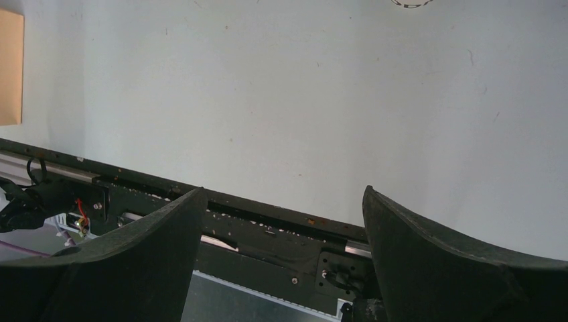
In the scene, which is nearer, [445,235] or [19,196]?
[445,235]

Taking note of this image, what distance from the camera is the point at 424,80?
34.7 centimetres

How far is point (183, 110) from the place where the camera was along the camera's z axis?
18.17 inches

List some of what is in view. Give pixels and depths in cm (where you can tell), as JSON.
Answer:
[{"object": "paper bag", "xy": [10, 66]}, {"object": "dark rail", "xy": [268, 221], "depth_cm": 45.3}]

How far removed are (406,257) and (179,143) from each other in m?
0.442

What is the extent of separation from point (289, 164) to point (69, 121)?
0.445m

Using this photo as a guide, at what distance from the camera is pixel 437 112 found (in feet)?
1.147

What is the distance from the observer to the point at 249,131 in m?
0.432

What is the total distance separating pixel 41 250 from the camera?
638 millimetres

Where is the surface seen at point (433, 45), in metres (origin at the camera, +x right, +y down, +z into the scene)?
(0.174, -0.136, 0.337)

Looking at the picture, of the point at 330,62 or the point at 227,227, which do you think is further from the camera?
the point at 227,227

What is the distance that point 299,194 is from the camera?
16.80 inches

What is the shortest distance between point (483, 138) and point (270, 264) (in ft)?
1.129

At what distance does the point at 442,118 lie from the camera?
34.9 centimetres

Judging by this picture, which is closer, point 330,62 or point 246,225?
point 330,62

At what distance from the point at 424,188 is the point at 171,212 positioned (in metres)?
0.345

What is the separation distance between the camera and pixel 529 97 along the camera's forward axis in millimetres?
318

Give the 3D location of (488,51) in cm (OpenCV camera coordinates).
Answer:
(22.8, -12.4, 32.2)
